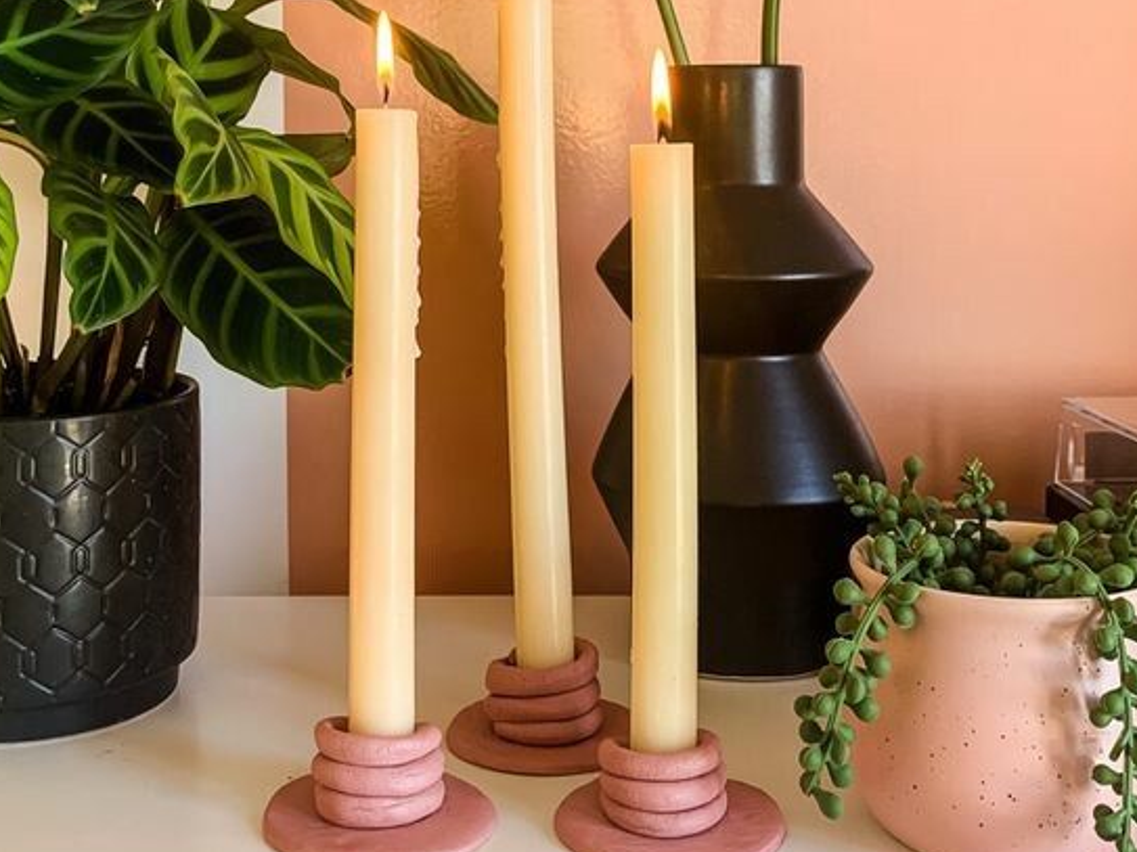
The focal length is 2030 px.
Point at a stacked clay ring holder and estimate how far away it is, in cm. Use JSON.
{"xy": [377, 804], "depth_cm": 67.5}
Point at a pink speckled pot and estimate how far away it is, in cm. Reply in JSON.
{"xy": [1001, 729], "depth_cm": 64.8}
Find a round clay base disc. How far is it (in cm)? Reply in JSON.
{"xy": [377, 844], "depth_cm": 66.6}
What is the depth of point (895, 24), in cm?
97.0
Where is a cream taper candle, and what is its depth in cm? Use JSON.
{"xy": [530, 304], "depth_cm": 75.5}
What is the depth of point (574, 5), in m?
0.978
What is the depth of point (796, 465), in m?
0.808
